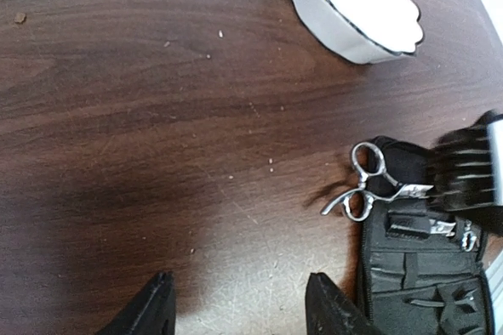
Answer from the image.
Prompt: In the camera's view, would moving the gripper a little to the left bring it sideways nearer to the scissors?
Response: no

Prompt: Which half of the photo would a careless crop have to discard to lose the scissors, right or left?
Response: right

